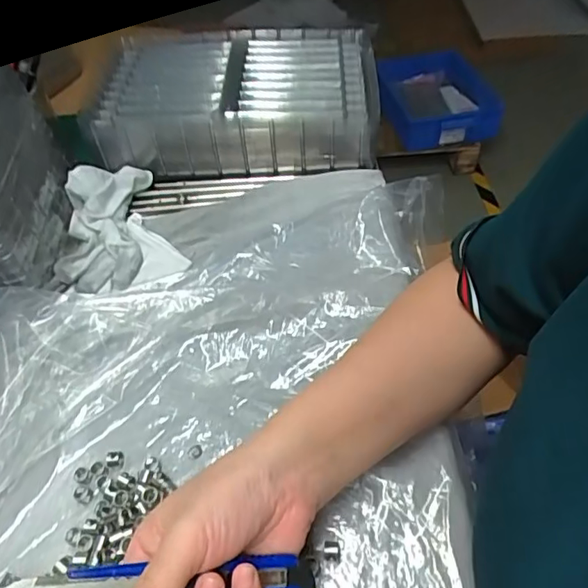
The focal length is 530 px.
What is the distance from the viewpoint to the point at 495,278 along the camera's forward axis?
0.292 meters

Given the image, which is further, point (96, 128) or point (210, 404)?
point (96, 128)

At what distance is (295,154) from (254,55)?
0.143 m

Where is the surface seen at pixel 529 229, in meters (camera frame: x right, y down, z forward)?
(0.123, -0.034, 0.274)

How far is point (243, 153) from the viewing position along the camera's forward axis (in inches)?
20.76

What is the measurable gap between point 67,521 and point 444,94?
190.3 cm

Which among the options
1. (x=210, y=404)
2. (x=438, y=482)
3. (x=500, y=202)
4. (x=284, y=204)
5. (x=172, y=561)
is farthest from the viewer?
(x=500, y=202)

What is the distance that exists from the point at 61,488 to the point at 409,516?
0.746 ft

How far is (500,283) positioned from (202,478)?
187mm

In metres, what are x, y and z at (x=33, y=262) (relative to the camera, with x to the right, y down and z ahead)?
(-0.204, -0.025, 0.413)

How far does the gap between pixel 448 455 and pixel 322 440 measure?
0.099 meters

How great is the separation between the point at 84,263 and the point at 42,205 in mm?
60

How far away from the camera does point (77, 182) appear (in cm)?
48.7

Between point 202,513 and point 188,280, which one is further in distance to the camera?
point 188,280

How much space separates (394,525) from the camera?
31.7 cm

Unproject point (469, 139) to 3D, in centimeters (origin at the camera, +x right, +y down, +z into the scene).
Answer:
(56.1, -49.4, 168.5)

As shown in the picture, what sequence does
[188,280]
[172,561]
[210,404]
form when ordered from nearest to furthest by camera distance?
[172,561] < [210,404] < [188,280]

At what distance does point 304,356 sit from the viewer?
0.391 meters

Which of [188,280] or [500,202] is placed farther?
[500,202]

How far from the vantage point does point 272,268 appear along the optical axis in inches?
17.28

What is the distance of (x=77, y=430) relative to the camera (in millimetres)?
373

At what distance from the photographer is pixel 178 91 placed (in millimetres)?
532

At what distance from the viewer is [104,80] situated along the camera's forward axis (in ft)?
1.876
